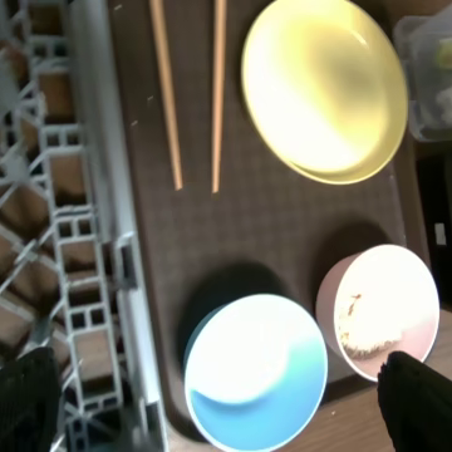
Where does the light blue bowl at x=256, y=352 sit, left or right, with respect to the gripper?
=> Looks like right.
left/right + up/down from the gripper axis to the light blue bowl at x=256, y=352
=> You'd move 3.1 cm to the right and 18.2 cm down.
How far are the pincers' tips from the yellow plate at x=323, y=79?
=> Looks like 36.8 cm.
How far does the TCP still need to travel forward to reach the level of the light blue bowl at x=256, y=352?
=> 20.0 cm in the pointing direction.
